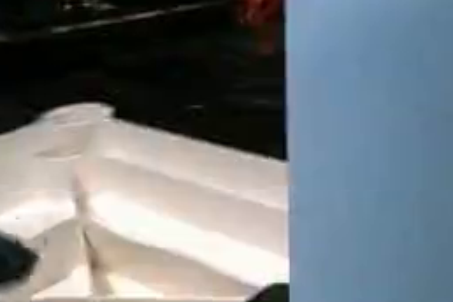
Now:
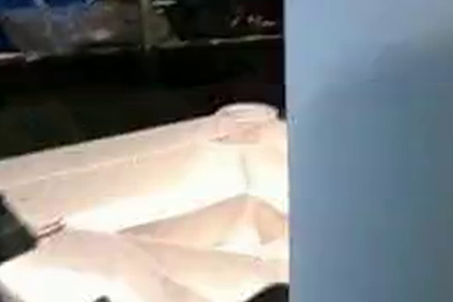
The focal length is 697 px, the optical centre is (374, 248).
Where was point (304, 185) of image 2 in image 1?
moved
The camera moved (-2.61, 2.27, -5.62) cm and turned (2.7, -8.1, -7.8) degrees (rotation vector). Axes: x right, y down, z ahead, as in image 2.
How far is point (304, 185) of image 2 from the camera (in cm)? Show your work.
Match in image 1: it moved, so can't triangulate
Depth ~ 6.2 cm
